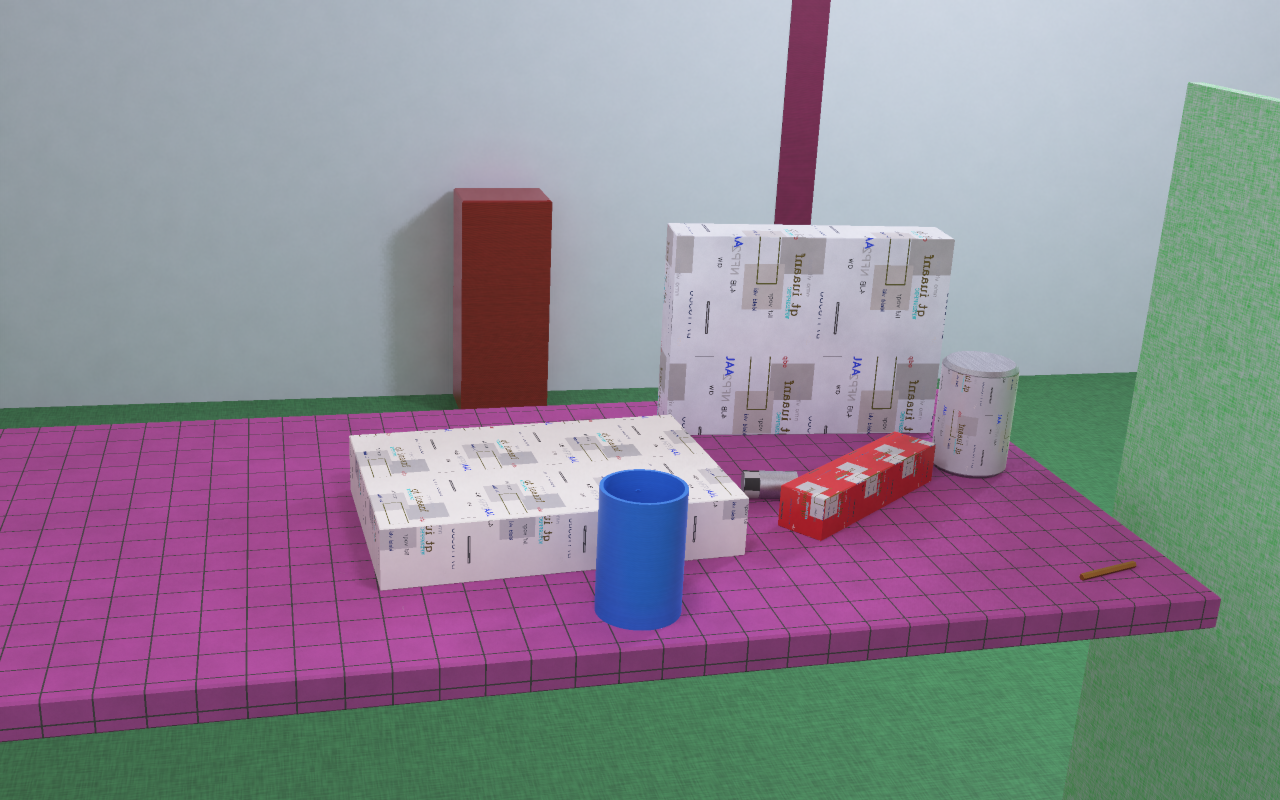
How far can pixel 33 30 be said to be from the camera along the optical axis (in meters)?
3.196

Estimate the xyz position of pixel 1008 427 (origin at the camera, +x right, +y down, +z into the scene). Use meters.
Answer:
(0.358, 0.027, 1.363)

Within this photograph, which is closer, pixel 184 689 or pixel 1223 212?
pixel 184 689

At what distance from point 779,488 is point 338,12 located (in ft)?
7.974

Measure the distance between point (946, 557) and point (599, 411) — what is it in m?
0.445

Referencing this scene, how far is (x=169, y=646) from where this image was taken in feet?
3.282

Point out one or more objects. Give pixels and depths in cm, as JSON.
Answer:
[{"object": "box", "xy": [522, 497], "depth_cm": 114.5}, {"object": "battery", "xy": [765, 483], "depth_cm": 128.5}]

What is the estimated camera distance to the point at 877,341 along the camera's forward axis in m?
1.440

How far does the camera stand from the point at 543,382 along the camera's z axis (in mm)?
3587

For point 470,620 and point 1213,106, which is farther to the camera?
point 1213,106

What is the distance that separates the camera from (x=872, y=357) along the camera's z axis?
1.445 m

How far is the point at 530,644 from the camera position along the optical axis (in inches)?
40.45

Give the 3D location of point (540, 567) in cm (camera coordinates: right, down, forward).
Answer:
(-8.0, 13.5, 112.9)

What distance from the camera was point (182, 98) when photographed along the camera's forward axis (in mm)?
3319

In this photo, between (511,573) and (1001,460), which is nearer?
(511,573)

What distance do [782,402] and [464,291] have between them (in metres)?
2.106

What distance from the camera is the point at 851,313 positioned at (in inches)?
56.11

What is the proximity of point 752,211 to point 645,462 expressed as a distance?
2.590 meters
